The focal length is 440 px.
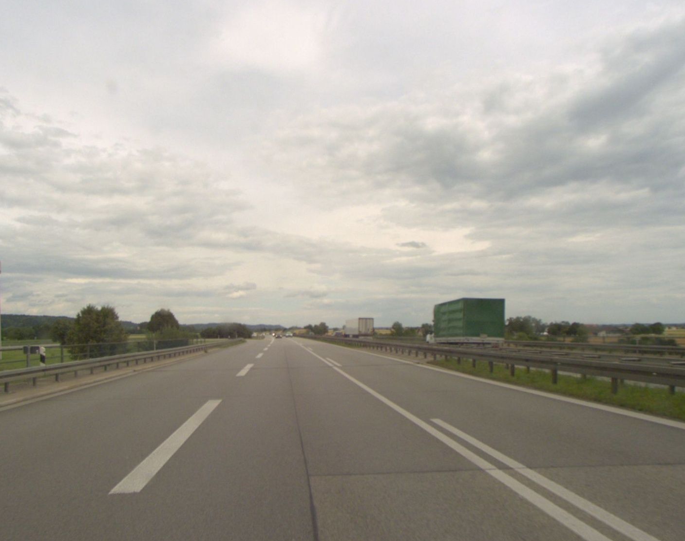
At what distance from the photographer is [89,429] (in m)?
7.10

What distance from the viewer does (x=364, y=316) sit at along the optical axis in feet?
248

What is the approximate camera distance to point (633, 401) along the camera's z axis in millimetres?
9219

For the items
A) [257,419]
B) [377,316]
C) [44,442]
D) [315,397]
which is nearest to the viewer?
[44,442]

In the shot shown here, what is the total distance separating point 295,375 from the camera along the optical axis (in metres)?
16.1

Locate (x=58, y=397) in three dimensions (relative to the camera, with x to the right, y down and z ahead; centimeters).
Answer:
(-795, 348, 1108)

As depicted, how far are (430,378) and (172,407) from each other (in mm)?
8305

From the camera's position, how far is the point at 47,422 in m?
7.80

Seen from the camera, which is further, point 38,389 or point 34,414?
point 38,389

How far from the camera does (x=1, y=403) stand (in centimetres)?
959

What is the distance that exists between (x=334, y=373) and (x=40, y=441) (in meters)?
11.1

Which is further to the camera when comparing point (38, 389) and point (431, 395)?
point (38, 389)

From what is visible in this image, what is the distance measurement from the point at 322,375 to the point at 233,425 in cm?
832

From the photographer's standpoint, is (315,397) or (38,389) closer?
(315,397)

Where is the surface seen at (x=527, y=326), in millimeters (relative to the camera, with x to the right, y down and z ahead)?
(8708, 2838, 22574)

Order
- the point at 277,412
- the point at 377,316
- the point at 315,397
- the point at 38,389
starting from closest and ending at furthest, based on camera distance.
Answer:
1. the point at 277,412
2. the point at 315,397
3. the point at 38,389
4. the point at 377,316

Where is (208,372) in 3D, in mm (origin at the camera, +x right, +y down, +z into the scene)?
(-5623, 4243, 17603)

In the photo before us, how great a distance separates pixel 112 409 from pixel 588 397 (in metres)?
10.4

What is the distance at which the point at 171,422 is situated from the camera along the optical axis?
306 inches

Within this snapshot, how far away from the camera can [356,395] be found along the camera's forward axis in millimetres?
10667

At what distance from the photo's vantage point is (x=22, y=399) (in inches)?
408

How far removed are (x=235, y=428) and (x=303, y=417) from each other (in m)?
1.47

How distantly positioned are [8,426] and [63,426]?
3.78ft
